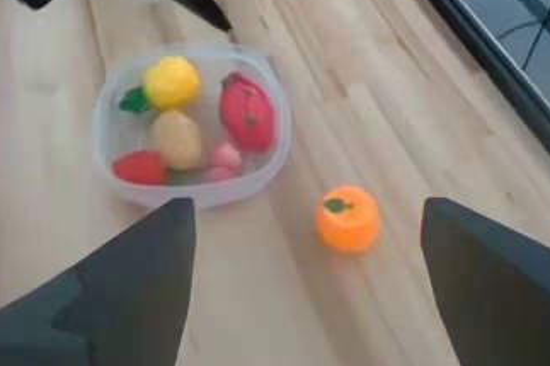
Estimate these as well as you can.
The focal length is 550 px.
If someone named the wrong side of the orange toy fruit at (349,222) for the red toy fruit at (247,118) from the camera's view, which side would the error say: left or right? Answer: right
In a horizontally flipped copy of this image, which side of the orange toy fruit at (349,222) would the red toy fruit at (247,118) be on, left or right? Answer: right
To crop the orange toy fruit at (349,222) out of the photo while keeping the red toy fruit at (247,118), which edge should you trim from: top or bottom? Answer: bottom
